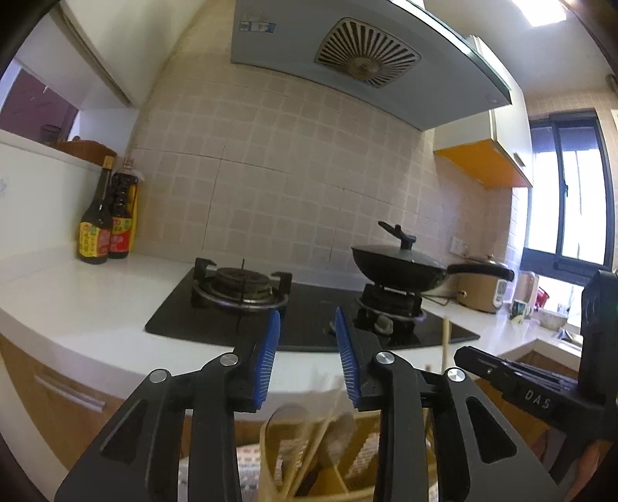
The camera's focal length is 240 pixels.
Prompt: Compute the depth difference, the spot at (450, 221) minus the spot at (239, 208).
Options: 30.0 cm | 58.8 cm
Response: 30.0 cm

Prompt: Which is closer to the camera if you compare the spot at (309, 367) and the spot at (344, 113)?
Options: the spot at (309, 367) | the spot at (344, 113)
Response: the spot at (309, 367)

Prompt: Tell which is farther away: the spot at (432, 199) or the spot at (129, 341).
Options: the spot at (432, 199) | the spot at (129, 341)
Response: the spot at (432, 199)

